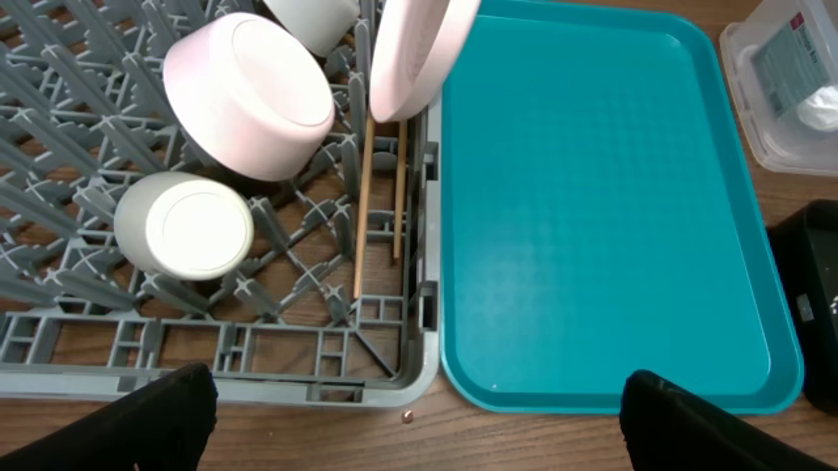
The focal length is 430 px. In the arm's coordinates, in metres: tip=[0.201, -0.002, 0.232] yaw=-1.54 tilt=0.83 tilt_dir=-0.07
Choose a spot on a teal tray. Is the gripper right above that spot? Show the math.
Teal tray: pixel (609, 274)
Going straight down, the gripper lands at: (388, 394)
Gap right in the image: about 0.192 m
Gap up in the image: about 0.101 m
Image right, in the arm's axes = (cos(yaw), sin(yaw)) = (cos(-1.54), sin(-1.54)) = (0.031, -1.000)
Image up, in the arm's axes = (-sin(yaw), cos(yaw)) = (1.000, 0.031)
Move = gap right * image right + gap up * image up = 0.192 * (0.031, -1.000) + 0.101 * (1.000, 0.031) = (0.107, -0.189) m
Target = tip + move = (0.201, -0.002) + (0.107, -0.189) = (0.308, -0.191) m
Length of the move = sqrt(0.107^2 + (-0.189)^2) = 0.217 m
Lined up (within 0.02 m)? 0.217 >= 0.02, so no
